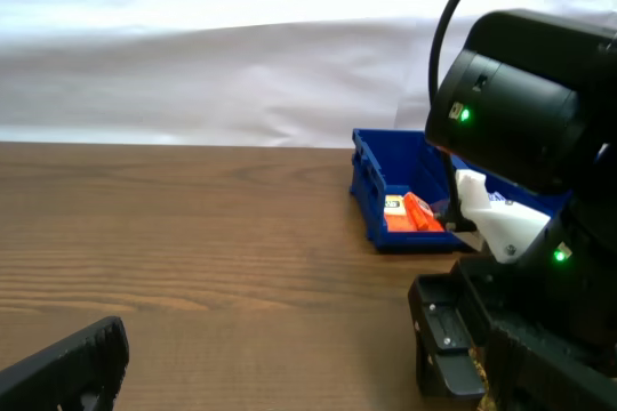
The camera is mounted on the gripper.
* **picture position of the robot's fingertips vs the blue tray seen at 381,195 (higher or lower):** lower
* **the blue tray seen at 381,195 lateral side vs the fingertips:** right
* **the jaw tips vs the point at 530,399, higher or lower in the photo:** higher
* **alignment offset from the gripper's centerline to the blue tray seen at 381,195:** right 66 millimeters, down 83 millimeters
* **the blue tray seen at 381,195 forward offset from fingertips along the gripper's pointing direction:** 273 millimeters
